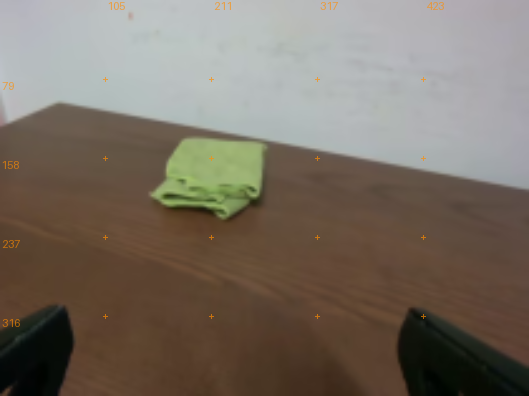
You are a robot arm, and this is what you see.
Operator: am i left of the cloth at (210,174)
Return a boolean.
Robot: false
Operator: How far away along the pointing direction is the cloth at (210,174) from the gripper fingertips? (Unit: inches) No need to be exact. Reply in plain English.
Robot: Close to 14 inches.
